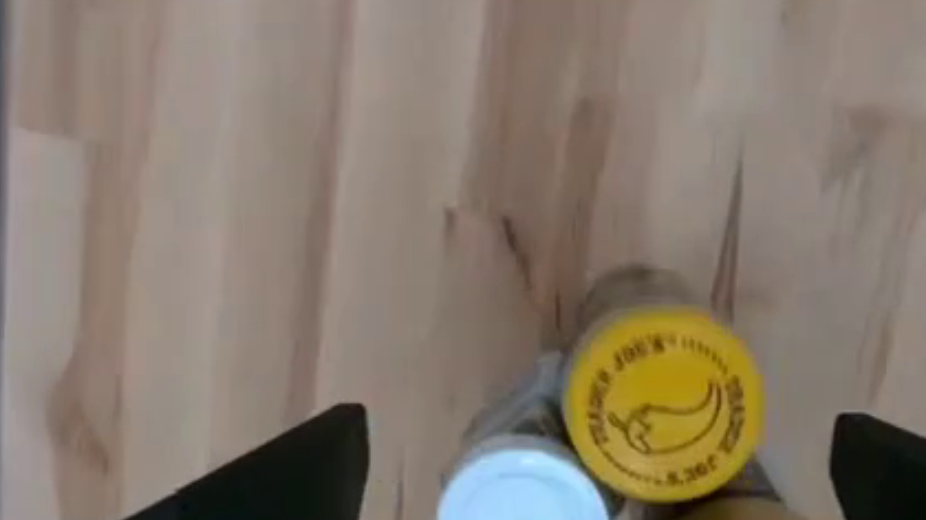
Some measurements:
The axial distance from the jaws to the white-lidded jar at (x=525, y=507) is 0.057 m.
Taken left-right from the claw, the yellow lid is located 0.019 m to the right.
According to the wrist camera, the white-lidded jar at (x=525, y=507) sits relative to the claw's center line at 0.053 m down.
